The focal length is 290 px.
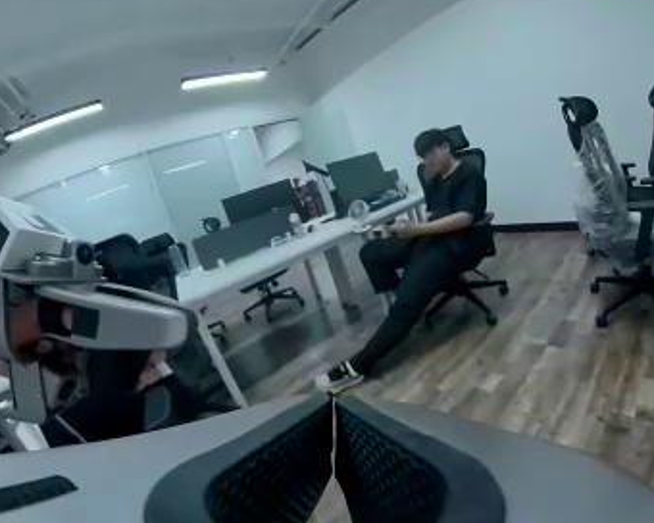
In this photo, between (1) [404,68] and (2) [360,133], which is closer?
(1) [404,68]

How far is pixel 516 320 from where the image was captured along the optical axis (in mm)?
1509

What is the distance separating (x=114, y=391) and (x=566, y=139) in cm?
311.7

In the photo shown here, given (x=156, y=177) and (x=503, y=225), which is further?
(x=156, y=177)

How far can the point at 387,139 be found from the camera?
3.635m

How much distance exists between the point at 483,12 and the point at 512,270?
95.86 inches

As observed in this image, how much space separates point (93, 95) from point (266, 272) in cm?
380.6

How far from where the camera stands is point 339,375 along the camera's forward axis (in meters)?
1.509

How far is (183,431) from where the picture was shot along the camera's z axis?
2.92 inches

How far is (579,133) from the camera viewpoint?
1.058 m

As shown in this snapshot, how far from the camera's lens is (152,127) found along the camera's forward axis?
3443mm

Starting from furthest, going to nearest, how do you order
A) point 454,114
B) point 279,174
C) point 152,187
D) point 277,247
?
1. point 279,174
2. point 152,187
3. point 454,114
4. point 277,247

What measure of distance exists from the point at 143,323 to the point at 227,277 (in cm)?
144.5

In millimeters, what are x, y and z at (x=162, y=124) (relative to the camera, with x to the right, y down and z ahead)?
(-2279, -1882, 3499)

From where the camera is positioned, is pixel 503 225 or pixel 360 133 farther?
pixel 360 133

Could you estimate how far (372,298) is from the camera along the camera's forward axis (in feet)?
8.253

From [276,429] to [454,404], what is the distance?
133.9 centimetres

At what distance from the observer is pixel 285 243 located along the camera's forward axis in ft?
6.608

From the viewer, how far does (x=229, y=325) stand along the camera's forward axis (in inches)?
116.99

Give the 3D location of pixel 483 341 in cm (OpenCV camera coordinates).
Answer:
(86.1, 44.5, 146.3)

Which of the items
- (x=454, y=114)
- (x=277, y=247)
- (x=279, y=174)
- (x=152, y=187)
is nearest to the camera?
(x=277, y=247)

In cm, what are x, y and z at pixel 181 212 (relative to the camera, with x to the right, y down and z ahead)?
(-201.7, -67.2, 378.9)

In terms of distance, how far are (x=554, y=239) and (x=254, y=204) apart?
267.9cm
